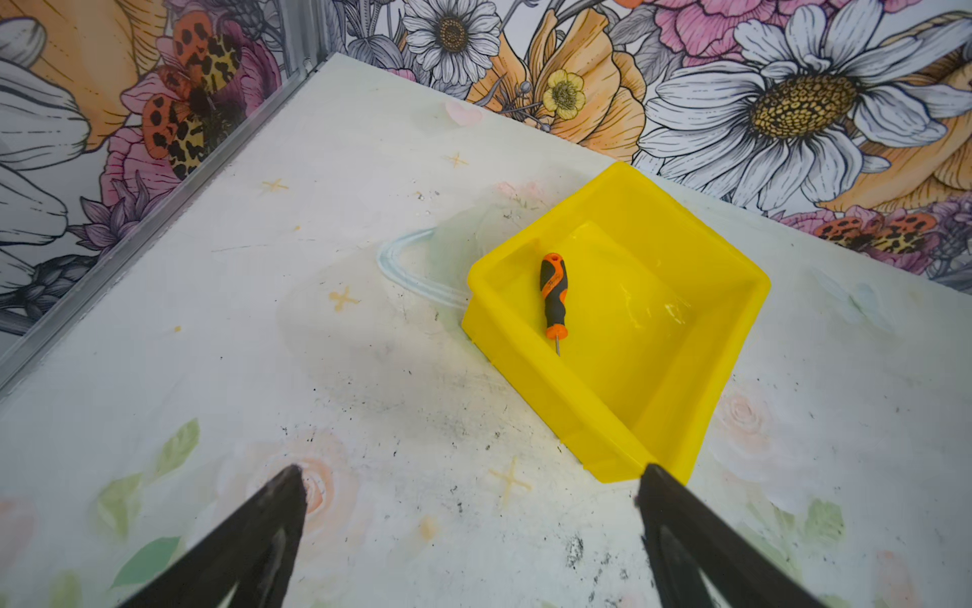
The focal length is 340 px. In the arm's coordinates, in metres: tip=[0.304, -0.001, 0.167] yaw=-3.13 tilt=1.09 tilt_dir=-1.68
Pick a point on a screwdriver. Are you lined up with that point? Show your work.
Screwdriver: at (553, 294)
Going straight down, the gripper lands at: (416, 524)
Error right in the image: about 0.110 m
Error up in the image: about 0.167 m
Image right, in the arm's axes = (cos(yaw), sin(yaw)) = (cos(-3.13), sin(-3.13)) = (-1.000, -0.012)
Image up, in the arm's axes = (-sin(yaw), cos(yaw)) = (0.012, -1.000)
Move = error right * image right + error up * image up = 0.110 * (-1.000, -0.012) + 0.167 * (0.012, -1.000) = (-0.108, -0.168) m
New position = tip + move = (0.304, -0.001) + (-0.108, -0.168) = (0.196, -0.169) m
Length of the move = sqrt((-0.108)^2 + (-0.168)^2) = 0.200 m
Lined up (within 0.02 m)? 0.200 >= 0.02, so no
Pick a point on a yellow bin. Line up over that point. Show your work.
Yellow bin: at (684, 264)
Going straight down, the gripper lands at: (416, 524)
Error right in the image: about 0.264 m
Error up in the image: about 0.218 m
Image right, in the arm's axes = (cos(yaw), sin(yaw)) = (cos(-3.13), sin(-3.13)) = (-1.000, -0.012)
Image up, in the arm's axes = (-sin(yaw), cos(yaw)) = (0.012, -1.000)
Move = error right * image right + error up * image up = 0.264 * (-1.000, -0.012) + 0.218 * (0.012, -1.000) = (-0.261, -0.221) m
New position = tip + move = (0.304, -0.001) + (-0.261, -0.221) = (0.043, -0.222) m
Length of the move = sqrt((-0.261)^2 + (-0.221)^2) = 0.342 m
Lined up already (within 0.02 m)? 0.342 >= 0.02, so no
